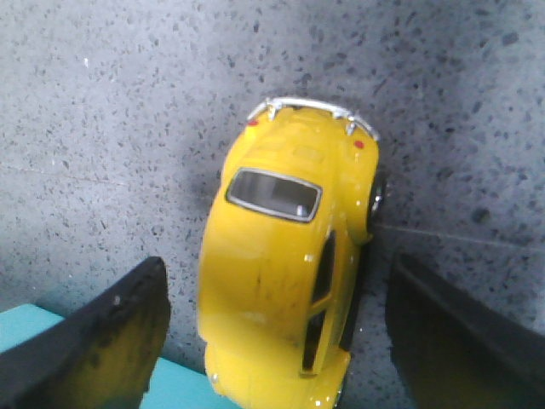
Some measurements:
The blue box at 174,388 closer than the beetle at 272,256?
No.
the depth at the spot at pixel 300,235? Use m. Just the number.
0.104
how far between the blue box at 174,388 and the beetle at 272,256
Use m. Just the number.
0.093
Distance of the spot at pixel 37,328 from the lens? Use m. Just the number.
0.199
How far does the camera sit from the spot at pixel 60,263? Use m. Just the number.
0.211
